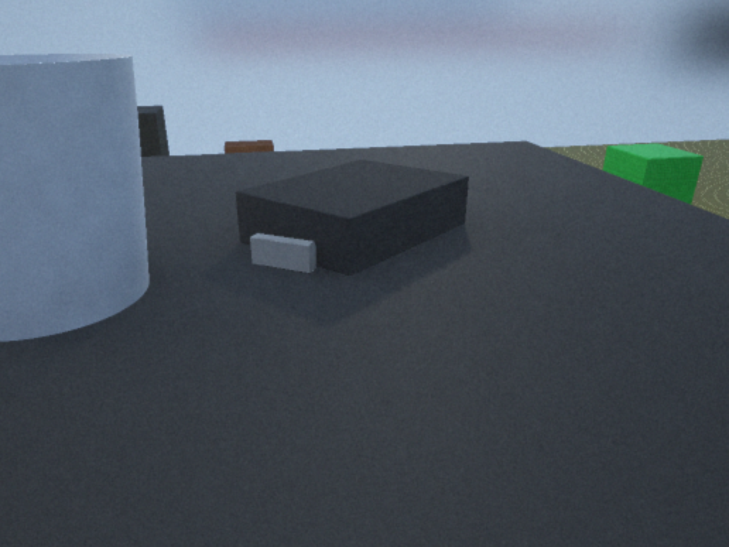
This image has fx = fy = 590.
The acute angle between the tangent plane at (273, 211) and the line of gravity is 0 deg.
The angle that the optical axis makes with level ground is 22 deg.
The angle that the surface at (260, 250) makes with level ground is 90 deg.
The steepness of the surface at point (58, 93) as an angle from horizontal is 86 deg.
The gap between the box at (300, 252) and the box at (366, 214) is 6 mm.
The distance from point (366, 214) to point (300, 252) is 67 mm.
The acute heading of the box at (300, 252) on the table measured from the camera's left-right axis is 23 deg.
